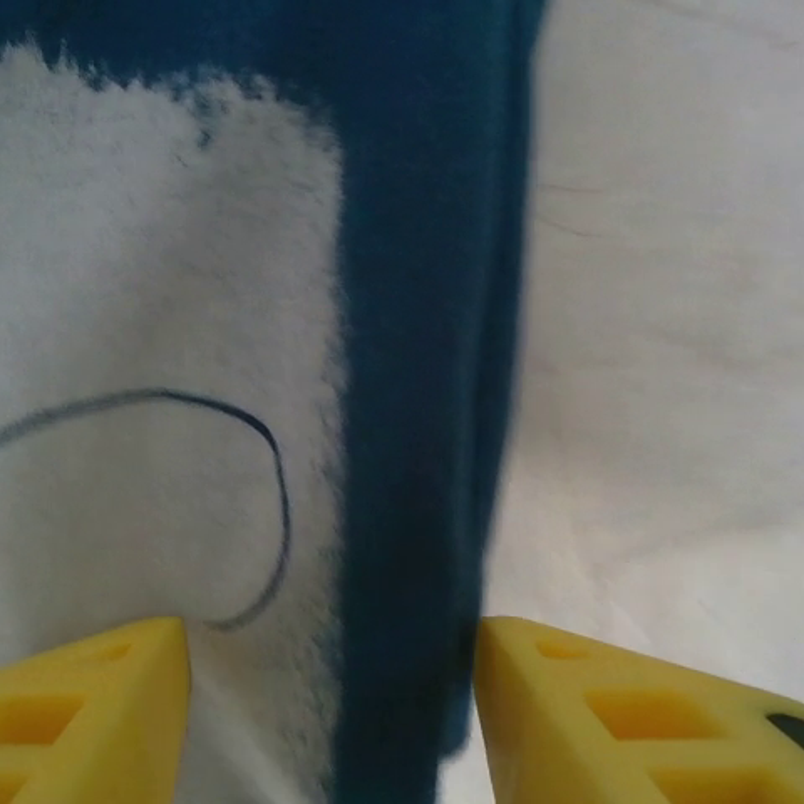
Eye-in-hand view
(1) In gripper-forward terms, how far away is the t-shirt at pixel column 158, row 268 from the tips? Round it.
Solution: 3 centimetres
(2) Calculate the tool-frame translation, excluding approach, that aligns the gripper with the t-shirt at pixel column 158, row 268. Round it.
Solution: 3 centimetres left / 5 centimetres up
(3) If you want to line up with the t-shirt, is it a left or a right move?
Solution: Left
